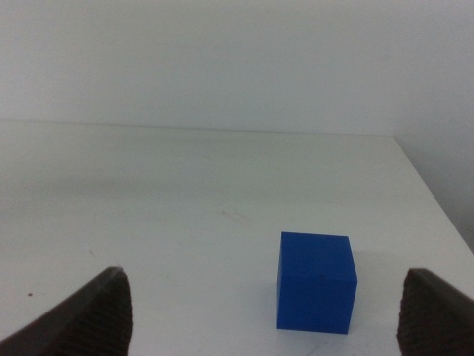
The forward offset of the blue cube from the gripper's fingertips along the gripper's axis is 0.154 meters.
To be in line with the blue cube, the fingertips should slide 0.041 meters to the right.
